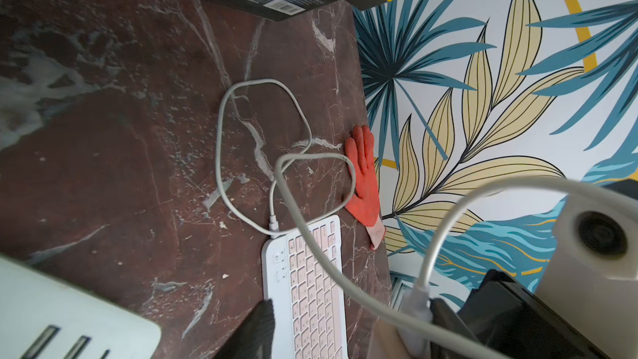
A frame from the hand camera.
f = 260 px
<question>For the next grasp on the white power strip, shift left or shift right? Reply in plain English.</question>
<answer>Left, as far as I can tell.</answer>
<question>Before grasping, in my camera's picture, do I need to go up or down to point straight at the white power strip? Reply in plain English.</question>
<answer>It's down.</answer>
